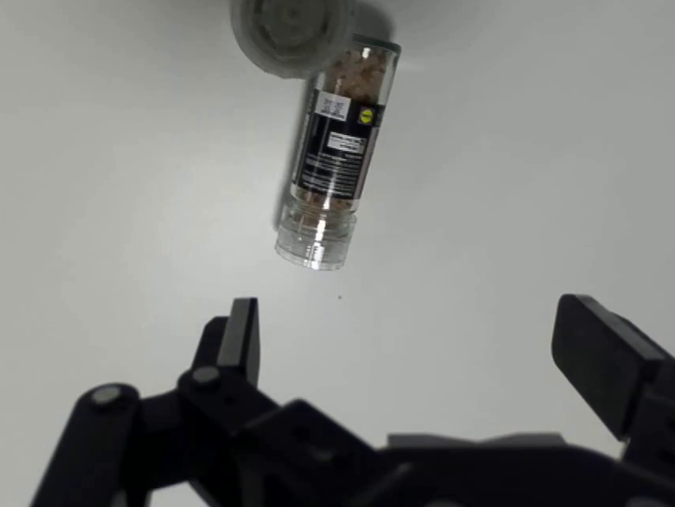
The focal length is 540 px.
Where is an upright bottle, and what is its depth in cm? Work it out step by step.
Location: (293, 19)
Endpoints: (231, 23), (355, 23)
Apparent span = 355 − 231 = 124 px
Physical span ≈ 4.6 cm
Depth = focal length × physical span ÷ apparent span = 540 × 4.6 ÷ 124 = 20.0 cm
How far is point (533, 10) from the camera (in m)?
0.323
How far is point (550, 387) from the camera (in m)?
0.429
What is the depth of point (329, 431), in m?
0.091
